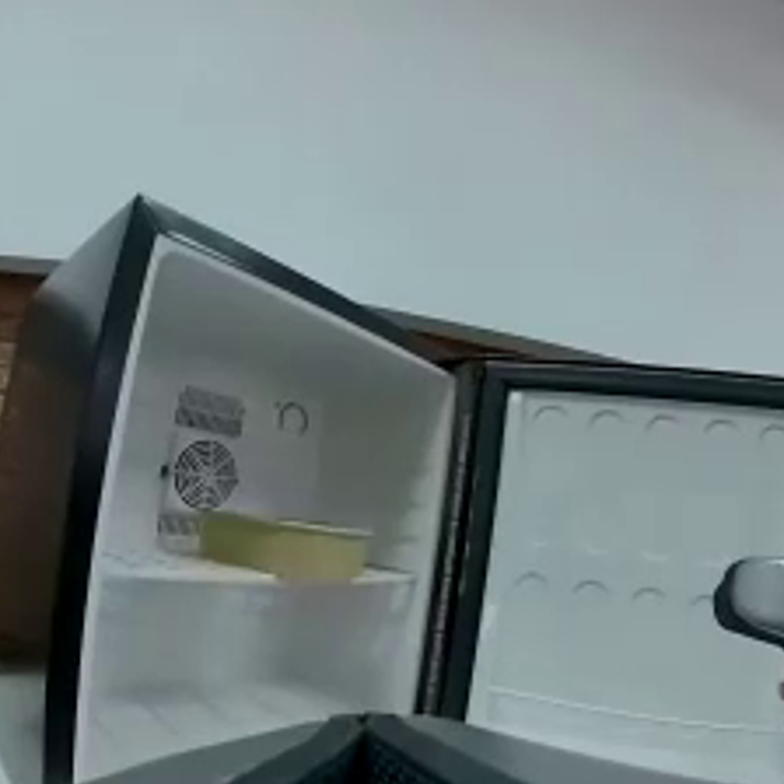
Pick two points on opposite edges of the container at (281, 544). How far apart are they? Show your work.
Physical span ≈ 17.0 cm
Edges: (196, 538), (366, 560)
Span in pixels = √((366 − 196)² + (560 − 538)²) = 171 px
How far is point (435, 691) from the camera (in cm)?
54.3
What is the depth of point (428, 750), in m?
0.094
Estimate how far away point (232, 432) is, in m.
0.633
